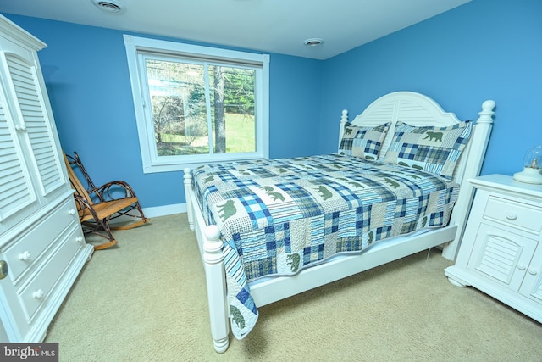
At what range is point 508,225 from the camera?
1.41 meters

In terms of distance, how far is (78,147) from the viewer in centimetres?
239

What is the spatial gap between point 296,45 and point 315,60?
0.71 meters

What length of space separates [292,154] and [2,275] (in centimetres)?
328

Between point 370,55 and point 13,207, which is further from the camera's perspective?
point 370,55

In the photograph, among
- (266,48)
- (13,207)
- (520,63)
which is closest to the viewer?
(13,207)

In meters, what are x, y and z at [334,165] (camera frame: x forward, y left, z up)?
(2.17, -0.62, 0.15)

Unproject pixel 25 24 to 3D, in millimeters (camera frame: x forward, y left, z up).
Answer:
(2023, 2264, 1447)

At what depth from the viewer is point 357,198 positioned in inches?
53.5

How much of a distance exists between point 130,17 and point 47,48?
89cm

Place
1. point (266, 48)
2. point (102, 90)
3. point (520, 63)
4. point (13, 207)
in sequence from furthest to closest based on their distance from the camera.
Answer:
point (266, 48), point (102, 90), point (520, 63), point (13, 207)

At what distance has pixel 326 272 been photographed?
1343mm

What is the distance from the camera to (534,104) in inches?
60.7

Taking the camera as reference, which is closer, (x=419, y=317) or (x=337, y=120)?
(x=419, y=317)

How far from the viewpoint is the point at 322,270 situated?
1.32 m

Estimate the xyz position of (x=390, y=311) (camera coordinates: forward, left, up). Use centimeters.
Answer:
(142, -78, -84)

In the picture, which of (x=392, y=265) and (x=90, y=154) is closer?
(x=392, y=265)

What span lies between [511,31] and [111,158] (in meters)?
3.83

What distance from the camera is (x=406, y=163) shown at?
206 centimetres

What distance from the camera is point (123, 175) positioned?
2639 mm

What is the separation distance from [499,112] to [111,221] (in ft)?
13.1

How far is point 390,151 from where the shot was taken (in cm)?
223

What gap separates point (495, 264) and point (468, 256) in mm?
145
